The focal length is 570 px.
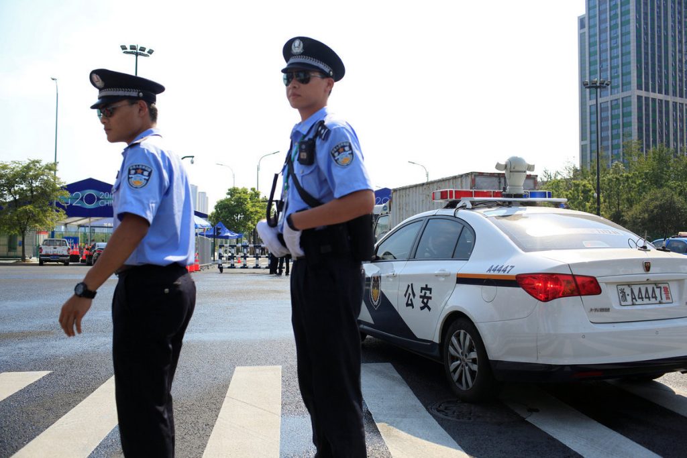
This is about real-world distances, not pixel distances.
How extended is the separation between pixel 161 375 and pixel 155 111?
3.77ft

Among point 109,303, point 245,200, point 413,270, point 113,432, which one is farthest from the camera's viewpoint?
point 245,200

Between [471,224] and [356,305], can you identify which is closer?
[356,305]

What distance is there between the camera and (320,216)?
2141 mm

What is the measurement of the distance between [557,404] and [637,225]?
1694 inches

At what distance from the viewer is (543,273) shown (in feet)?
12.6

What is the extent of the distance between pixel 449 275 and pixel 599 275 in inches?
47.5

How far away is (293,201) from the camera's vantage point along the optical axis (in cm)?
235

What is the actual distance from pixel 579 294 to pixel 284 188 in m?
2.32

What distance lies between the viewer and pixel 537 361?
3.80 meters

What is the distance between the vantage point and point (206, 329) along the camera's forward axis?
7836mm

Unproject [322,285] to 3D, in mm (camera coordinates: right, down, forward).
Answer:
(-82, 221, 2207)

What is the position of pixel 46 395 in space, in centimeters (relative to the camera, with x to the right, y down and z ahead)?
(-236, 133, 453)

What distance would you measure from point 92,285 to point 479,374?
2902 millimetres

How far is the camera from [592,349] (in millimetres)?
3709

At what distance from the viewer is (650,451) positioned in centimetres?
332

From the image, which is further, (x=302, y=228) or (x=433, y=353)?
(x=433, y=353)

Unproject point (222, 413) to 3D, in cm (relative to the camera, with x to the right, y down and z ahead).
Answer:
(-86, 131, 404)

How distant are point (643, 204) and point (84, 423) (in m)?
44.8

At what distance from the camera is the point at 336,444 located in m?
2.17

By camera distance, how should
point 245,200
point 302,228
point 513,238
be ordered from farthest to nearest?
point 245,200
point 513,238
point 302,228

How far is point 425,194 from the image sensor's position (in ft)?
54.4

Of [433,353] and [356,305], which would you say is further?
[433,353]
